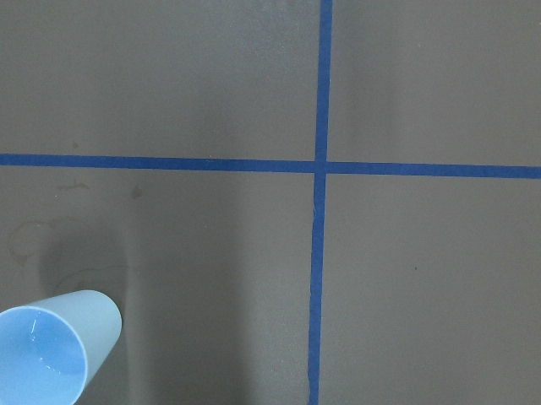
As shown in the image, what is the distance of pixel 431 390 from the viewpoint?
1.092 feet

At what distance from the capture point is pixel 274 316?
332 millimetres

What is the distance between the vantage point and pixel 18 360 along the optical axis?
28.7 centimetres

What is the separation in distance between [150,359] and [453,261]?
0.272 metres

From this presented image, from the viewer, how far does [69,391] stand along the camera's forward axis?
0.924 ft

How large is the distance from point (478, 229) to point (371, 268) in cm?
9.5

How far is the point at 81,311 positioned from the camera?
27.7 centimetres

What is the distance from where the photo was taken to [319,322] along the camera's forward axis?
0.332 metres

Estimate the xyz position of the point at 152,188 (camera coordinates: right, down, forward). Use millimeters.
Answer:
(-100, -11, 329)

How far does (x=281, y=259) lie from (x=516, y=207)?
7.91 inches

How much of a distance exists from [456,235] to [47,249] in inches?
13.67

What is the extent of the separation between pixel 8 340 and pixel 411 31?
38.9 cm

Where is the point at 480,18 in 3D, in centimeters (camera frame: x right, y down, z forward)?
(17.1, -14.9, 31.6)

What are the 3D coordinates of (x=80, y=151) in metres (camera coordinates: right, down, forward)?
(-0.161, -0.042, 0.330)

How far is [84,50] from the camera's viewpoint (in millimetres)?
326

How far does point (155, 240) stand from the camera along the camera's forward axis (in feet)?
1.087

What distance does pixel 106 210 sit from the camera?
0.331 meters

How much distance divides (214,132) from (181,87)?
0.047m
